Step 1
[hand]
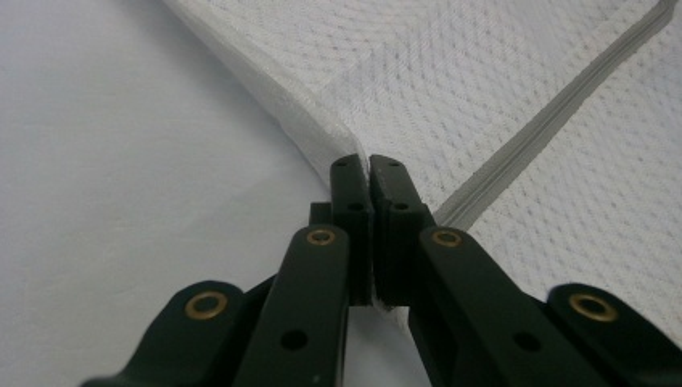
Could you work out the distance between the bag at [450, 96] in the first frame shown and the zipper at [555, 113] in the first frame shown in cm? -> 5.5 centimetres or so.
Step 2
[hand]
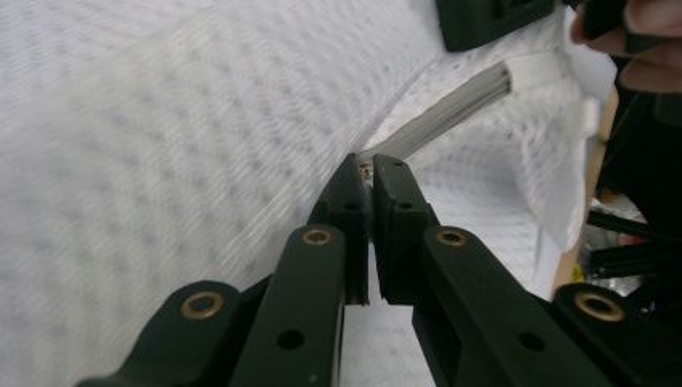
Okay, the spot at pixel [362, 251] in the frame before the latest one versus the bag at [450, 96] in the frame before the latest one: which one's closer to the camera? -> The spot at pixel [362, 251] in the frame before the latest one, it seems.
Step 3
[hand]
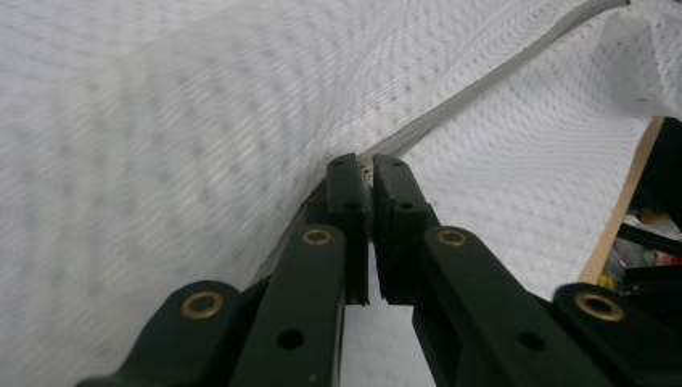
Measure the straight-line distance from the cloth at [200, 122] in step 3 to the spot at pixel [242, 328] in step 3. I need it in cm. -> Close to 6.9 centimetres.
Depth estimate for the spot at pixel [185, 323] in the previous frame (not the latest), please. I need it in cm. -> It's roughly 5.5 centimetres from the lens.
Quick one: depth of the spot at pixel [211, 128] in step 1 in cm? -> Its depth is about 14.1 centimetres.
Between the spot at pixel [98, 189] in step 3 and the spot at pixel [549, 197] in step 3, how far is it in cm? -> My estimate is 18.2 centimetres.
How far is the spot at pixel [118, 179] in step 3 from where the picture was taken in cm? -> About 9.3 centimetres from the camera.
